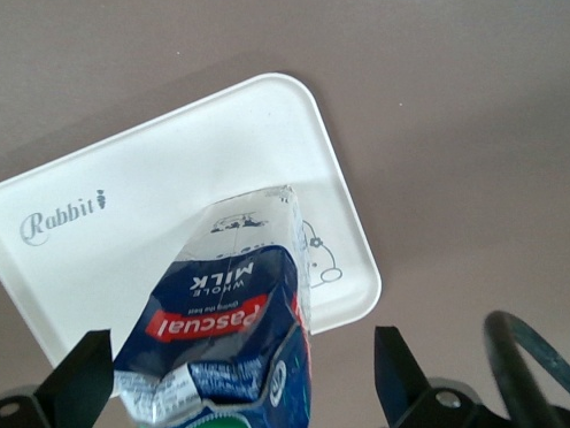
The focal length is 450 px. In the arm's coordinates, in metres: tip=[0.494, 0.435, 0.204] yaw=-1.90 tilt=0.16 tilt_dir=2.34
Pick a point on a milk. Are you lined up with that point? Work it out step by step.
Milk: at (230, 333)
Going straight down, the gripper lands at: (265, 232)
Offset right in the image ≈ -0.008 m
Offset up in the image ≈ -0.011 m
Image right, in the arm's axes = (cos(yaw), sin(yaw)) = (cos(-1.90), sin(-1.90)) = (-0.323, -0.946)
Image up, in the arm's axes = (-sin(yaw), cos(yaw)) = (0.946, -0.323)
Move = offset right × image right + offset up × image up = -0.008 × (-0.323, -0.946) + (-0.011) × (0.946, -0.323) = (-0.008, 0.011) m
Target = tip + move = (0.494, 0.435) + (-0.008, 0.011) = (0.486, 0.446) m
Length of the move = √((-0.008)² + 0.011²) = 0.014 m
Lined up (within 0.02 m)? 0.014 < 0.02, so yes
